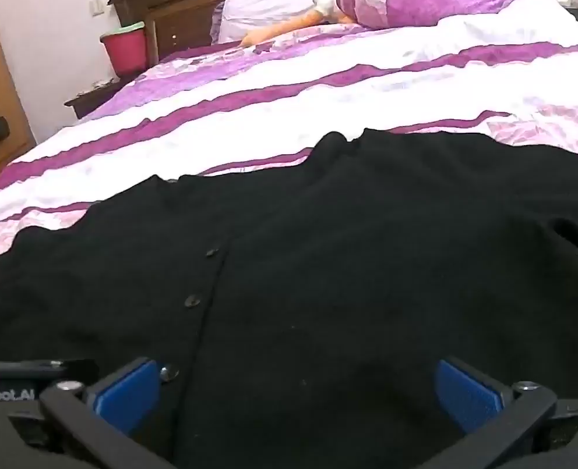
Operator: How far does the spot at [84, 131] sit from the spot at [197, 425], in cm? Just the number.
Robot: 104.6
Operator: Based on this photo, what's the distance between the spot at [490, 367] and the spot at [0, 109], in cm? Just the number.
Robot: 291.2
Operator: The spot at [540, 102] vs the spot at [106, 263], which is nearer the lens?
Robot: spot at [106, 263]
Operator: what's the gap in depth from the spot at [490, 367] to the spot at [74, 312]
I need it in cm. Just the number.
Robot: 10.8
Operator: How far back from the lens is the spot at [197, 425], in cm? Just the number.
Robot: 18.3
